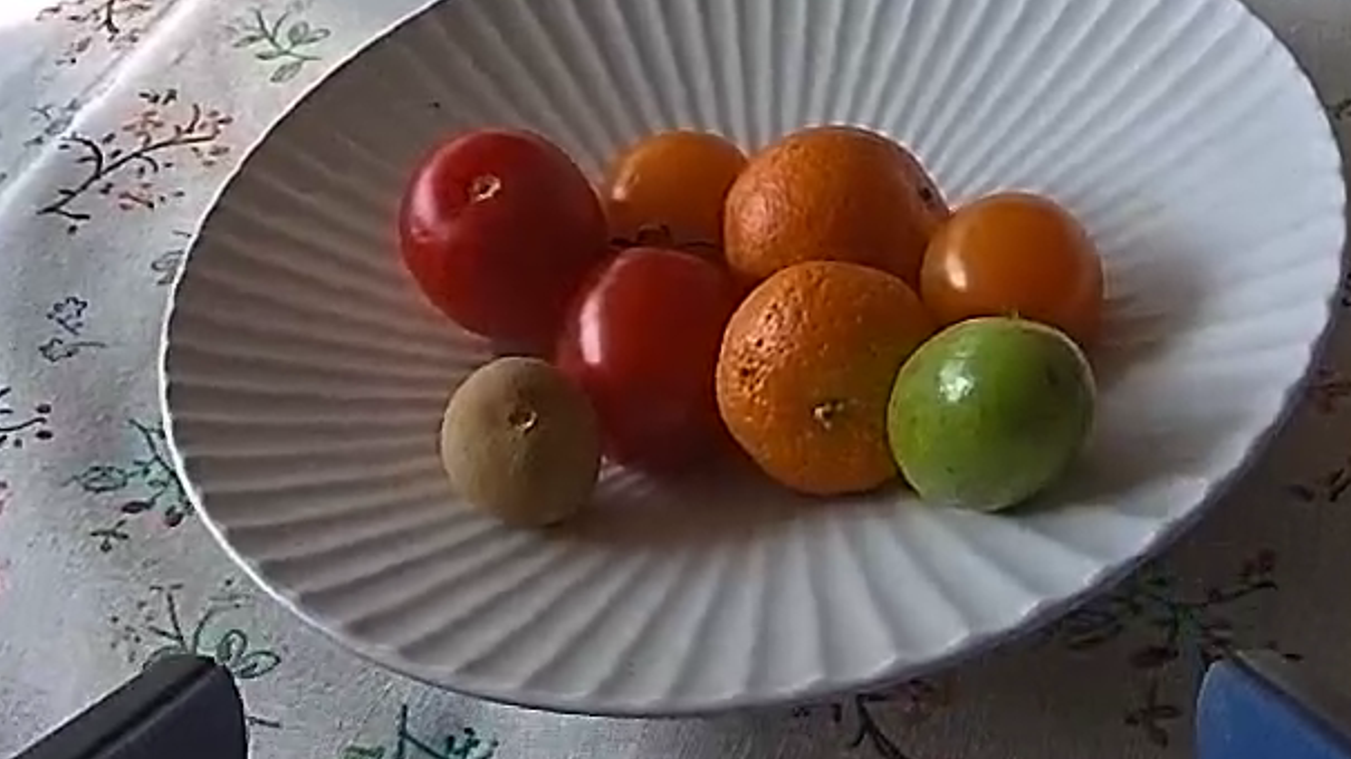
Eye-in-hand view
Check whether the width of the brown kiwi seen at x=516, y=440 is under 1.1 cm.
No.
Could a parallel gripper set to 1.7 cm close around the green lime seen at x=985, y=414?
No.
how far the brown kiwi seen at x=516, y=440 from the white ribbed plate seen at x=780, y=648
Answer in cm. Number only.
5.8
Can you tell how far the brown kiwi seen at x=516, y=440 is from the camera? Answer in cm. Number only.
25.3
